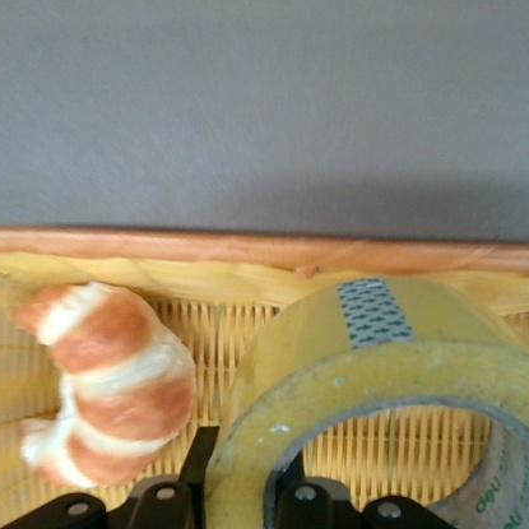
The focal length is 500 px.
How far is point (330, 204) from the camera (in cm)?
24.1
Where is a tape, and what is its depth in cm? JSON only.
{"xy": [366, 347], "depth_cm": 11.0}
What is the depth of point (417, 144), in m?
0.235
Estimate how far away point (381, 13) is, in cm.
22.5
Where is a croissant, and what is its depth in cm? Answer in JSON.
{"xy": [128, 372], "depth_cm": 20.7}
